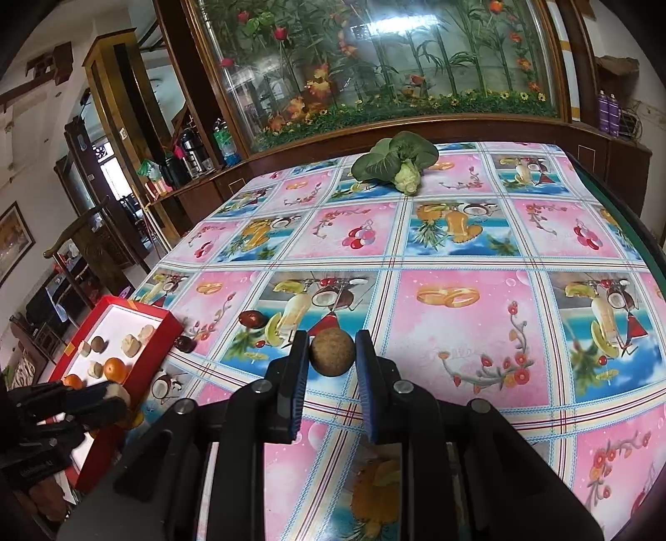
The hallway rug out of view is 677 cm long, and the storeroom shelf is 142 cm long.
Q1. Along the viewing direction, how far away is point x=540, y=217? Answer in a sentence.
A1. Point x=540, y=217 appears at a camera distance of 21.8 cm.

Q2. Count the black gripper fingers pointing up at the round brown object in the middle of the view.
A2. There are two black gripper fingers.

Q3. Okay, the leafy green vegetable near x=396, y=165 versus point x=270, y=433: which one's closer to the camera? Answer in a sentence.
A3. In the depth comparison of the leafy green vegetable near x=396, y=165 and point x=270, y=433, the closer one is point x=270, y=433.

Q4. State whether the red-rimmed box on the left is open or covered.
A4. Open

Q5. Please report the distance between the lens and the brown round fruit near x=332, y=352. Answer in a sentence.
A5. The brown round fruit near x=332, y=352 is at a depth of 10.7 cm.

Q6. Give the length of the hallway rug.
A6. 677 cm

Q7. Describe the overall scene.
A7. A table covered with a colourful pink and blue patterned cloth fills most of the view, with a leafy green vegetable near its far side and a red-rimmed box of small round items on the left. Black gripper fingers reach in from the bottom towards a round brown object. Behind the table is a wood-framed glass panel with plants and flowers, and there are wooden chairs off to the left.

